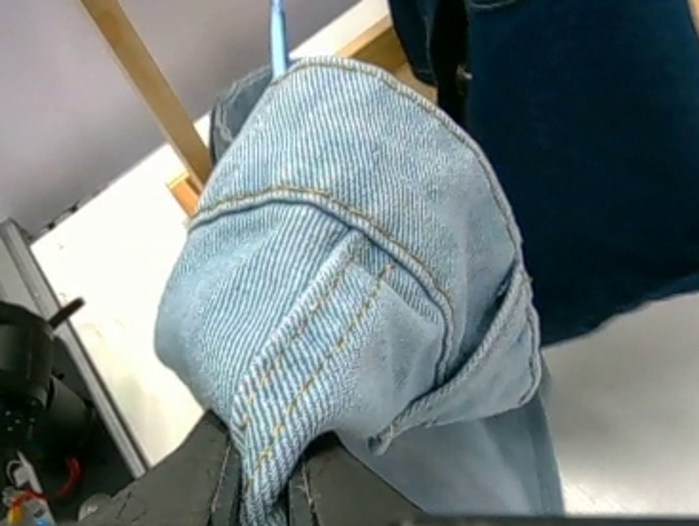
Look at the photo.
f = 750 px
Between the skirt at (364,225) and the point at (680,58), the greater distance from the camera belongs to the point at (680,58).
Relative to the camera, the point at (444,122) sits at a depth of 0.163 meters.
The z-distance from the camera to the point at (330,94) is 0.155 meters.
